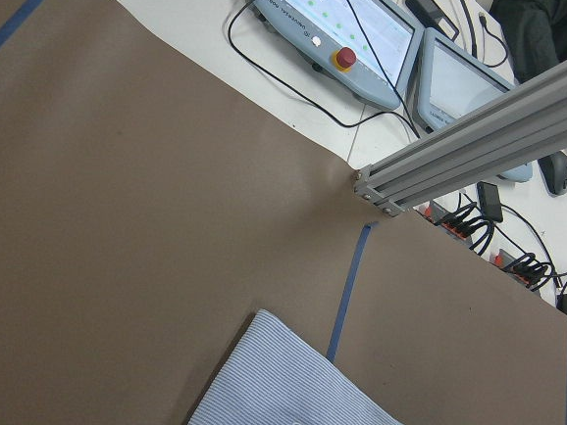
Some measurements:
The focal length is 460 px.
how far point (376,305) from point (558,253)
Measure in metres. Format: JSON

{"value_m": 0.623}

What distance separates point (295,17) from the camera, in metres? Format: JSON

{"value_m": 0.672}

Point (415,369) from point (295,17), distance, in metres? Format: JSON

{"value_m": 0.510}

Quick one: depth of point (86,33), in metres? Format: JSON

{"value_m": 0.420}

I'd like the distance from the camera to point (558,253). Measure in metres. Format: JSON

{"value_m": 0.924}

